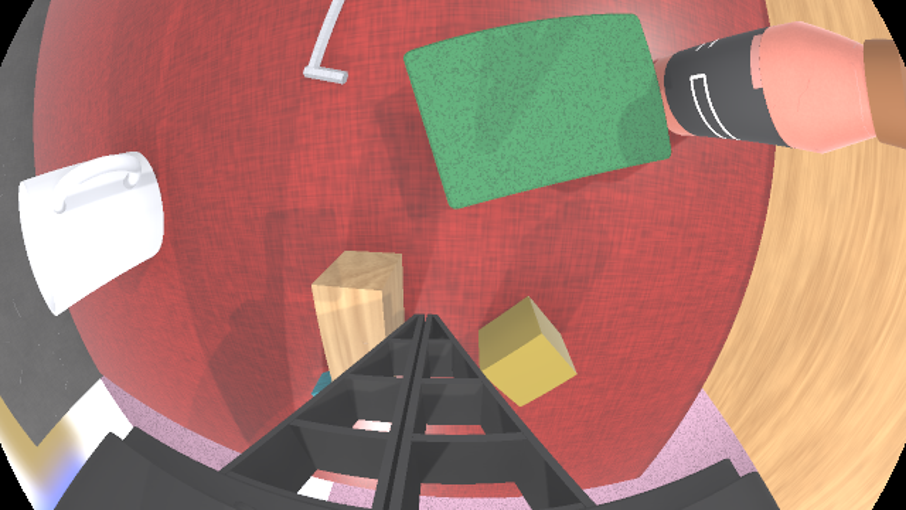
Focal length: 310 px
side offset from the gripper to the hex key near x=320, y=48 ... 2.3in to the left.
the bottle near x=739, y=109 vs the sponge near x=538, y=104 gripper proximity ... The sponge.
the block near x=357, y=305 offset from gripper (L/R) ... 1.3in to the left.
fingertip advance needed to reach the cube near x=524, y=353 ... 1.3in.
